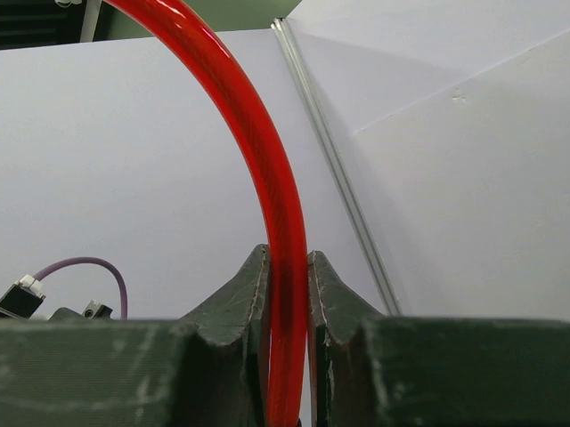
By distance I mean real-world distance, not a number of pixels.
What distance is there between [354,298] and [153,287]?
70.2cm

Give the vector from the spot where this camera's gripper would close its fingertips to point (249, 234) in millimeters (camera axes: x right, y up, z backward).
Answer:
(-79, -29, -707)

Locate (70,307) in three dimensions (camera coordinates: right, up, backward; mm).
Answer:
(-360, -158, -655)

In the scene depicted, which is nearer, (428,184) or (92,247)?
(92,247)

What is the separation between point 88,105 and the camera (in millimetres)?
733

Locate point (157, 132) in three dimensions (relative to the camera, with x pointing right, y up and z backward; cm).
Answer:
(-26.0, 16.6, -79.1)

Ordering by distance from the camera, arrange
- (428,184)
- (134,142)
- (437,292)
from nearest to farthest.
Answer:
(134,142) < (428,184) < (437,292)

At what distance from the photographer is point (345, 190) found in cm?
100.9

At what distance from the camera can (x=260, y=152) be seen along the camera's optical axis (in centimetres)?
11.3

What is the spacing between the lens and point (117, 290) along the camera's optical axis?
27.34 inches

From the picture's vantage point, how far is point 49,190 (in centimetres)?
67.3

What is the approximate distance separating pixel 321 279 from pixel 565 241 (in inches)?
28.54

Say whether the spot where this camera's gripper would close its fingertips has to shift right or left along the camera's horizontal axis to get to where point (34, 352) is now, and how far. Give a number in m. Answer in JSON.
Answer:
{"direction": "left", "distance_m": 0.024}

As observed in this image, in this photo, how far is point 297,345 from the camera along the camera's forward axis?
12.4 centimetres

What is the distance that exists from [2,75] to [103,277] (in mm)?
389

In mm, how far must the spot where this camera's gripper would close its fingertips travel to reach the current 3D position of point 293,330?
33

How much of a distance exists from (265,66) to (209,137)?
0.267 meters

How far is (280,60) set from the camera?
3.276 ft

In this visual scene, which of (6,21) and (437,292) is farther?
(6,21)

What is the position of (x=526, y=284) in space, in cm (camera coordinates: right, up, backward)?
(47.2, -13.8, -72.9)

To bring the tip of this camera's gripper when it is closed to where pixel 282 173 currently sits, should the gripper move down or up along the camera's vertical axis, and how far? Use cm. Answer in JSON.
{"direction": "up", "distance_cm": 2.9}

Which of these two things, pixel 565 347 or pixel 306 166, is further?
pixel 306 166

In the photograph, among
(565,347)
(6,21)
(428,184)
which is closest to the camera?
(565,347)

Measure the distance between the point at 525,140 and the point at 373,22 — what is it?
0.394 m

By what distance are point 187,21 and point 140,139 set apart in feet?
2.366

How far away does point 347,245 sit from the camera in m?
1.000

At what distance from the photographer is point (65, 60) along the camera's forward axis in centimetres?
72.8
